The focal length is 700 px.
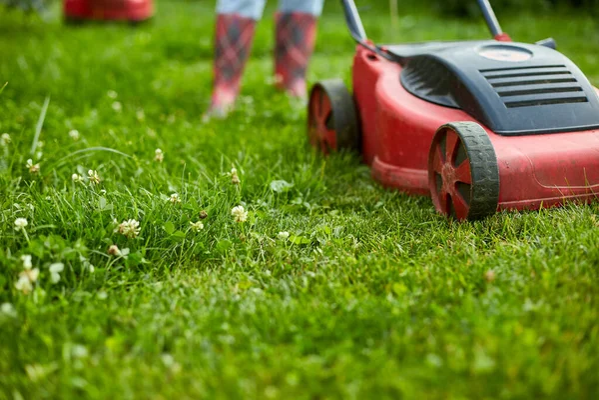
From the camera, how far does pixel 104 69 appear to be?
3.47 meters

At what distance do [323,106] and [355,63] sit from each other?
18 cm

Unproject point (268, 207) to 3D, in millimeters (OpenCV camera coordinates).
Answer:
(-82, 19, 1813)

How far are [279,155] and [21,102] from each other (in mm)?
1305

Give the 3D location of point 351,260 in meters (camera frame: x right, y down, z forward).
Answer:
(0.11, 0.13, 1.47)

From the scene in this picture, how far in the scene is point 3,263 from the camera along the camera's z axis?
4.50ft

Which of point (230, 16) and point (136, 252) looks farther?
point (230, 16)

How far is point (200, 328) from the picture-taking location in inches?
48.2

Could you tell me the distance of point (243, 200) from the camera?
188 centimetres

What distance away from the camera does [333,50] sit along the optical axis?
14.3ft

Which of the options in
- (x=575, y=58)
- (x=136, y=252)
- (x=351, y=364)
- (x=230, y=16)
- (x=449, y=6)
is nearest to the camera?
(x=351, y=364)

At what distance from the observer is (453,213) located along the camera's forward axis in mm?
1671

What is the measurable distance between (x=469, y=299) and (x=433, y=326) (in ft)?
0.34

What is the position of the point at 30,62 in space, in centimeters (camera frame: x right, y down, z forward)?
(-136, -69, 352)

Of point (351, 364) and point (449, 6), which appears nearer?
point (351, 364)

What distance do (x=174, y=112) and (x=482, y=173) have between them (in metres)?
1.72

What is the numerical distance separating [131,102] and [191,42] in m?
1.35

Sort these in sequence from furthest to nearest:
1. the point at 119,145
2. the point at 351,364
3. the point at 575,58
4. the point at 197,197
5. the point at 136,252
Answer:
the point at 575,58 → the point at 119,145 → the point at 197,197 → the point at 136,252 → the point at 351,364

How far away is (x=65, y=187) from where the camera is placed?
176 centimetres

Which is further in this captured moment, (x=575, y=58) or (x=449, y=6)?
(x=449, y=6)

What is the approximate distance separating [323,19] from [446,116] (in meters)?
4.11

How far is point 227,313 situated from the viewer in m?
1.27

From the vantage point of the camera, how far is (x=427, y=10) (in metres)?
6.08
